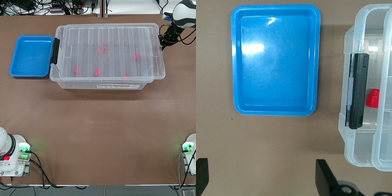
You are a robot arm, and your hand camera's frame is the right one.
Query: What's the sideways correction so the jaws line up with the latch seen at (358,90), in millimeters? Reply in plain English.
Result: Measured sideways from the fingers, the position of the latch seen at (358,90) is 206 millimeters to the right.
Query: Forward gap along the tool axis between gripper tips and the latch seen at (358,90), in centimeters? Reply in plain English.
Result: The axial distance from the jaws to the latch seen at (358,90) is 26.2 centimeters.
